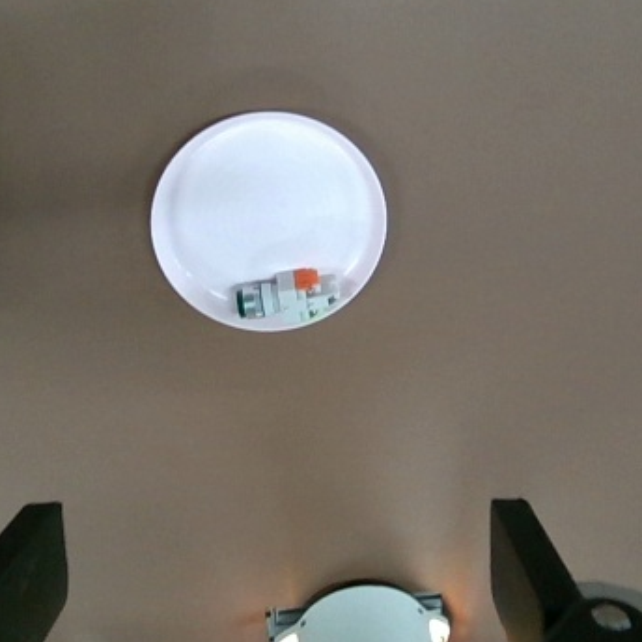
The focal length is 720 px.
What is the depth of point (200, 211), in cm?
57.3
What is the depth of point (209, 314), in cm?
59.5
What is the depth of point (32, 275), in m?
0.588
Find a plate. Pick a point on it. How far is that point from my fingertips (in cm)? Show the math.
Where the fingertips would meet: at (277, 512), depth ≈ 16.4 cm
Plate: at (269, 195), depth ≈ 57.4 cm
Forward = object depth − fingertip depth = 57.4 − 16.4 = 41.0 cm
Right of the fingertips ≈ -3.3 cm
Down from the fingertips ≈ -10.3 cm
Straight-line distance = √(forward² + right² + down²) = √(41.0² + (-3.3)² + (-10.3)²) = 42.4 cm
